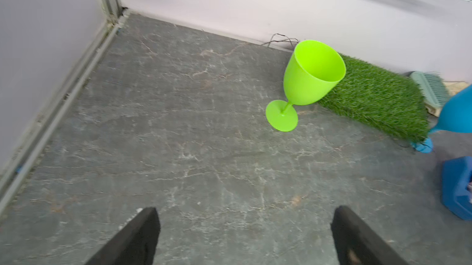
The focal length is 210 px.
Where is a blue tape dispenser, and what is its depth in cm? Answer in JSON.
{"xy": [461, 191], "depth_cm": 41.7}
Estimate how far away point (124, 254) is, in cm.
7.0
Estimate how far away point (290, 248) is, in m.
0.325
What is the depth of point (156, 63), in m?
0.456
